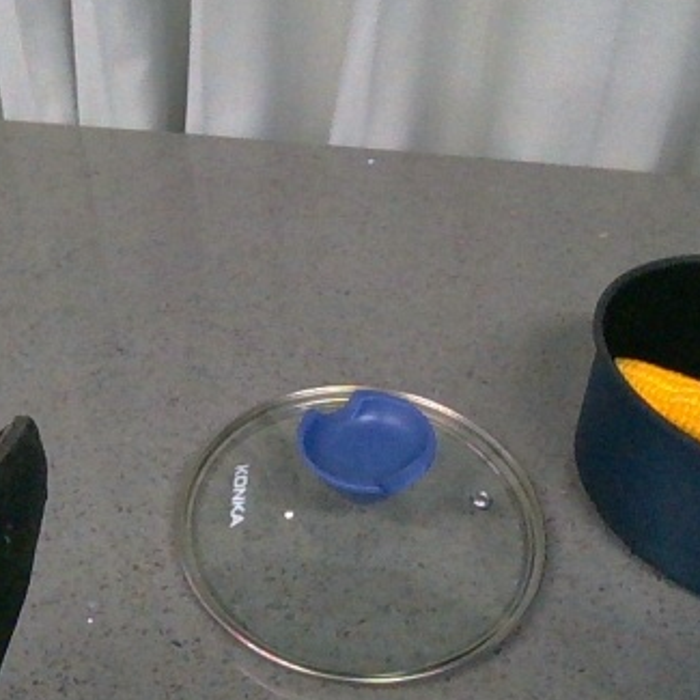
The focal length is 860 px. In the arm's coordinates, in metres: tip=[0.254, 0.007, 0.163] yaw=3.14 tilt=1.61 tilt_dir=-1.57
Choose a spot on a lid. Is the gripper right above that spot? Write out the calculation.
Lid: at (378, 563)
Going straight down, the gripper lands: below the image
Error right in the image ≈ 0.033 m
Error up in the image ≈ 0.198 m
Image right, in the arm's axes = (cos(yaw), sin(yaw)) = (cos(3.14), sin(3.14)) = (-1.000, 0.002)
Image up, in the arm's axes = (-sin(yaw), cos(yaw)) = (-0.002, -1.000)
Move = error right · image right + error up · image up = 0.033 · (-1.000, 0.002) + 0.198 · (-0.002, -1.000) = (-0.033, -0.198) m
New position = tip + move = (0.254, 0.007) + (-0.033, -0.198) = (0.221, -0.191) m
Distance to move = √((-0.033)² + (-0.198)²) = 0.201 m
Lined up (within 0.02 m)? 0.201 ≥ 0.02, so no
